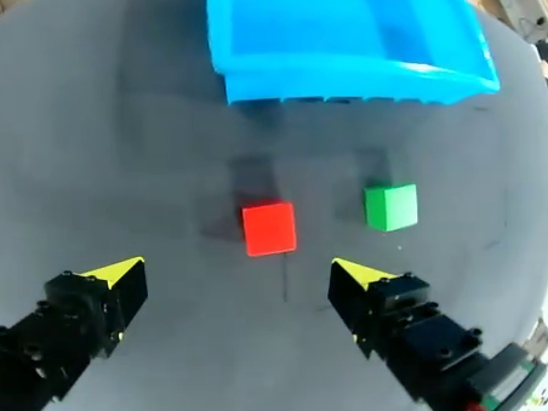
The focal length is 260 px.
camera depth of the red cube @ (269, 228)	15 centimeters
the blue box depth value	14 centimeters
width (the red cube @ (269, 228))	3 centimeters
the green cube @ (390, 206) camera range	15 centimeters
